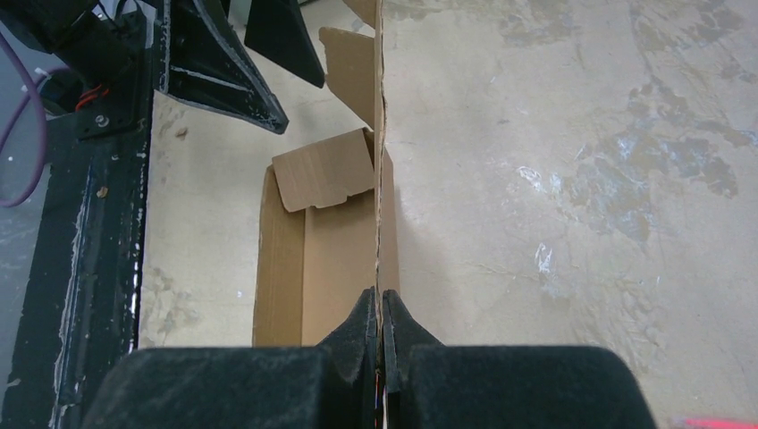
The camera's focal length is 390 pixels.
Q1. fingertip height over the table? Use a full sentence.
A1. The fingertips are 0.171 meters off the table.

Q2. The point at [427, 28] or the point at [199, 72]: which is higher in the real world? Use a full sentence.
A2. Of the point at [427, 28] and the point at [199, 72], the point at [199, 72] is higher.

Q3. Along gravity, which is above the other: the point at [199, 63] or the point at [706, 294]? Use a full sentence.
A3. The one that's higher is the point at [199, 63].

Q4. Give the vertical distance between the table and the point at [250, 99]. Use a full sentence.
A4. Relative to the table, the height of the point at [250, 99] is 0.122 meters.

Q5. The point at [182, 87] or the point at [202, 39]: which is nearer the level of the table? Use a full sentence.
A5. The one that's lower is the point at [182, 87].

